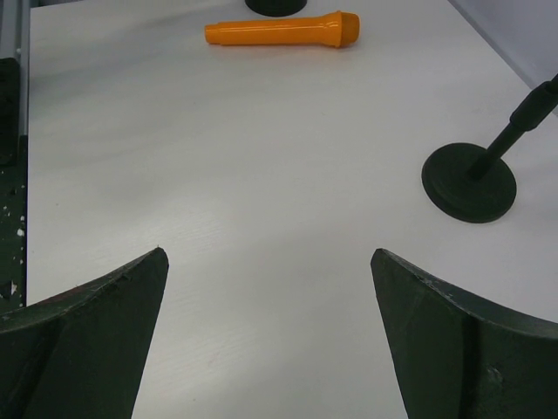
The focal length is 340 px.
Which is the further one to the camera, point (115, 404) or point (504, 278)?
point (504, 278)

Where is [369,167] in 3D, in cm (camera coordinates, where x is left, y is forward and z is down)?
(-11.3, 42.8, -5.7)

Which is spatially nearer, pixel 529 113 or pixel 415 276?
pixel 415 276

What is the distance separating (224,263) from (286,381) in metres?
0.131

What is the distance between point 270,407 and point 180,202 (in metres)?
0.234

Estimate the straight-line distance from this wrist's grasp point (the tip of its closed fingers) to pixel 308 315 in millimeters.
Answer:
211

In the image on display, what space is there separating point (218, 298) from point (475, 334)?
0.977ft

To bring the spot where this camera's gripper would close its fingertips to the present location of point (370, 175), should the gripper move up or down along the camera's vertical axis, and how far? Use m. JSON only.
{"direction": "up", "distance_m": 0.066}

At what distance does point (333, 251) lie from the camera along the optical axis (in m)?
0.373

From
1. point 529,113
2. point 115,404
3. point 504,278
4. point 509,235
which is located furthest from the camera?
point 509,235

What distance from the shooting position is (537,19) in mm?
507

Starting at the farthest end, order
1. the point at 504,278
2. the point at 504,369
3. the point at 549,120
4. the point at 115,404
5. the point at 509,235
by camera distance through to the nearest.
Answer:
the point at 549,120, the point at 509,235, the point at 504,278, the point at 115,404, the point at 504,369

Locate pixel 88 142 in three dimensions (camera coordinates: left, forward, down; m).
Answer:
(0.246, 0.437, -0.090)

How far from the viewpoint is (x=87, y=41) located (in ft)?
1.743

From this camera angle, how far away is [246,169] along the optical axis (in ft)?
1.387

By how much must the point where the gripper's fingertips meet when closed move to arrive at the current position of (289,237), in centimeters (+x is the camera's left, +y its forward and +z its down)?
(-1.5, 23.1, 0.8)

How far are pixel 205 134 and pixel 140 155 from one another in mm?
85

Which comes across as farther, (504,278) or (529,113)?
(504,278)

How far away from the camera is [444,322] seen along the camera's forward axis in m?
0.088

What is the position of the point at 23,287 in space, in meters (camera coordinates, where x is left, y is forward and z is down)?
(0.262, 0.346, 0.077)

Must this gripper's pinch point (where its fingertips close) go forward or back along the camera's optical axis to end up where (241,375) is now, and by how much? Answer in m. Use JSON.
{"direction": "forward", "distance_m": 0.164}

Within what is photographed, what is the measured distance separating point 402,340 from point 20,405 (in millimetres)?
105

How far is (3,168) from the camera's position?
1.354 feet

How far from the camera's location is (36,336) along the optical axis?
6.7 cm

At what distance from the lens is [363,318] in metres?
0.341

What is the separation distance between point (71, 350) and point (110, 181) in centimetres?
37.3

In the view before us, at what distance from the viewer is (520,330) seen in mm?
68
